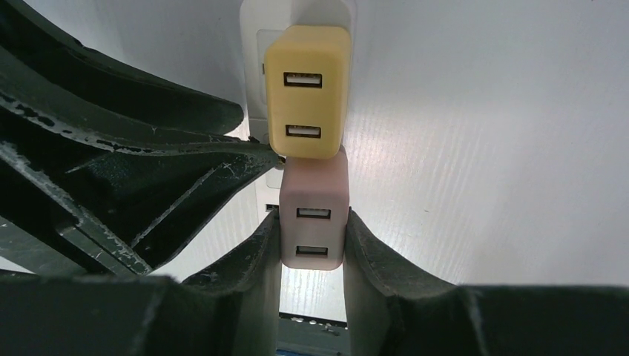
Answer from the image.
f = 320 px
> How far is point <608, 161> from me, looking through this camera? Measure in millimeters.
182 millimetres
> i need the depth for point <312, 134>
Measure in millimeters.
116 millimetres
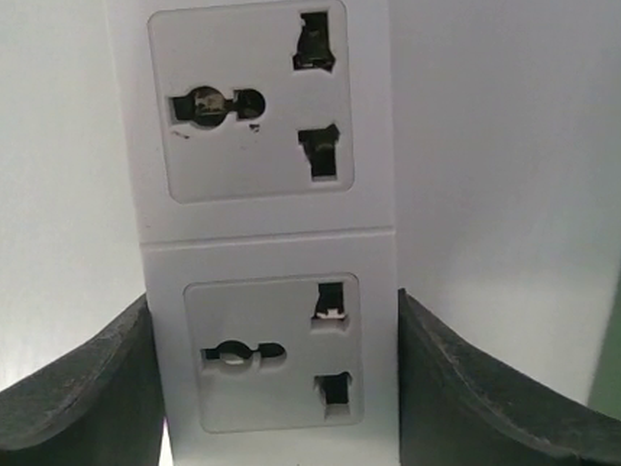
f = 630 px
> How far is point <291, 64> from me, looking through this camera? Measure in millimeters.
103 millimetres
> i need the depth for point <193, 264>
Measure in millimeters.
113 millimetres
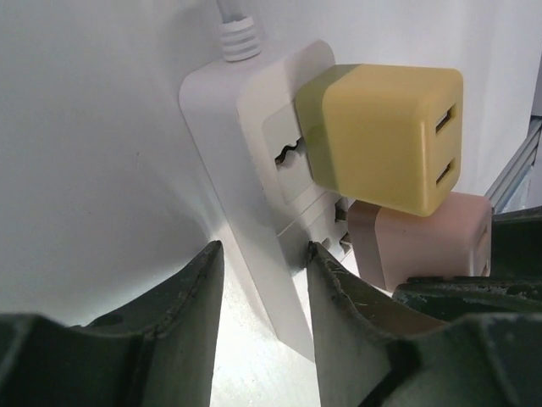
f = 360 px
> How far is point <115, 86> from me, looking through this camera? Measure in millimeters.
106 millimetres
> i need the depth for point <528, 125>
Measure in millimeters.
540 millimetres
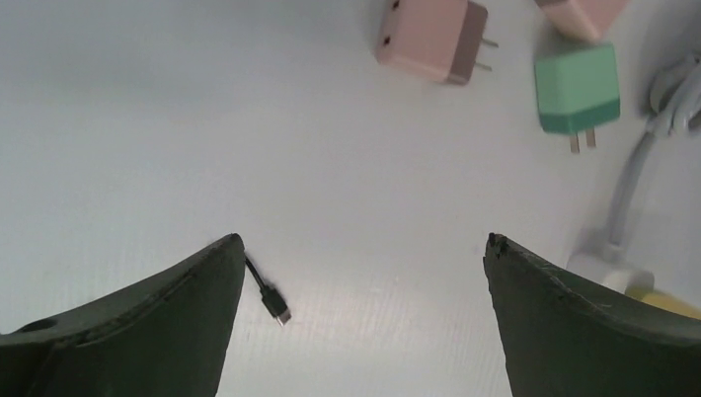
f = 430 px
> How far is point <542, 88> from me, looking through this camera? Measure in millimeters.
247 millimetres
> i need the depth for point <191, 370>
Measure in millimeters.
106 millimetres
